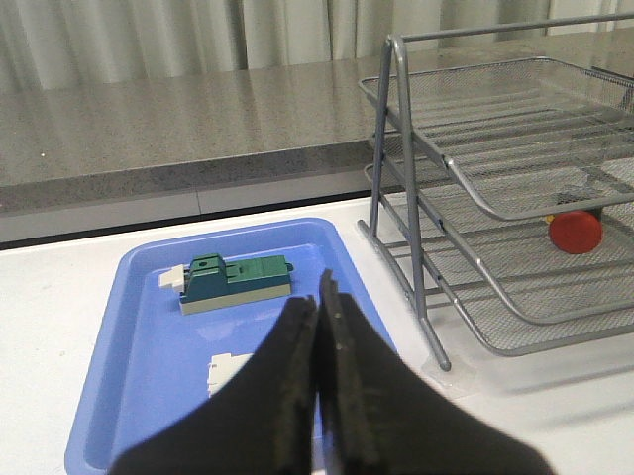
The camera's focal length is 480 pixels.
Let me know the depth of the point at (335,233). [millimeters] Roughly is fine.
599 mm

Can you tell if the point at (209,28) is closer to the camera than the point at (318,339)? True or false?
false

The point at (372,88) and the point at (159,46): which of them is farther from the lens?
the point at (159,46)

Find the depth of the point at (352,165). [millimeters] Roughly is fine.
718 mm

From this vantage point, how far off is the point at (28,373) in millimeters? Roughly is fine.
470 mm

